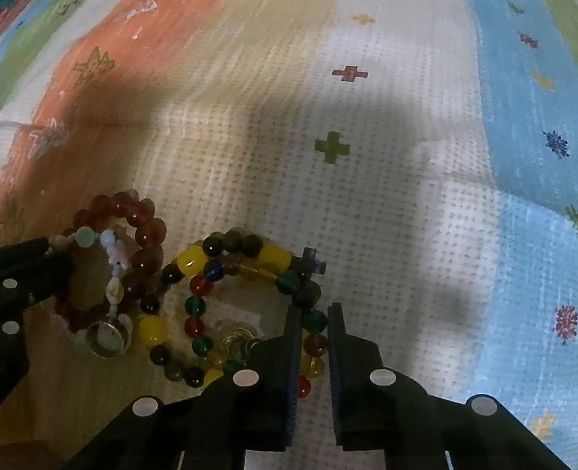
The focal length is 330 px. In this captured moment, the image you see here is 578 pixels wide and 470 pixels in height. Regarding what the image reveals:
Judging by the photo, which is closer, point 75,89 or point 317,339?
point 317,339

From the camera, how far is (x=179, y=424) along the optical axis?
0.216ft

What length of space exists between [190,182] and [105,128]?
7.9 centimetres

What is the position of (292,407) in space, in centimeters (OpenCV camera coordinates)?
(0.0, 4.3, 7.3)

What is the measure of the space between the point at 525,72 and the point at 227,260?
0.240m

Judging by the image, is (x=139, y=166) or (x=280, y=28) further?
(x=280, y=28)

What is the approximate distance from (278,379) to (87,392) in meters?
0.119

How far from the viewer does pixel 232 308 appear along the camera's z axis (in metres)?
0.138

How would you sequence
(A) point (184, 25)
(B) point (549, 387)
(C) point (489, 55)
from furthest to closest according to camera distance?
(A) point (184, 25) → (C) point (489, 55) → (B) point (549, 387)

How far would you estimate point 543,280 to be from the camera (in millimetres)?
125

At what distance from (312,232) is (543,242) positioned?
0.395 feet

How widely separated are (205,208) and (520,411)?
18.4 centimetres

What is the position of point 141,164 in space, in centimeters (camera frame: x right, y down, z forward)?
(-8.1, -3.8, 16.2)

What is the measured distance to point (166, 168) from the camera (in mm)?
160

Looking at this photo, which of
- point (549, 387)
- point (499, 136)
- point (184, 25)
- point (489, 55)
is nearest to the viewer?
point (549, 387)

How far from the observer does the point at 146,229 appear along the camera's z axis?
149 millimetres

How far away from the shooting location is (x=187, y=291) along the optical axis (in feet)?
0.467

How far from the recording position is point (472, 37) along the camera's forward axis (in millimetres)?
180

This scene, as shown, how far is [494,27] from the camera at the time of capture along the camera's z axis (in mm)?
186

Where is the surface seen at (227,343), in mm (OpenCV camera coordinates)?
(-27, 46, 133)

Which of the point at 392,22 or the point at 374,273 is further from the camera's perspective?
the point at 392,22

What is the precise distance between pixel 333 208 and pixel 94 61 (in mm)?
217

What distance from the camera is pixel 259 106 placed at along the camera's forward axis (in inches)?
6.47
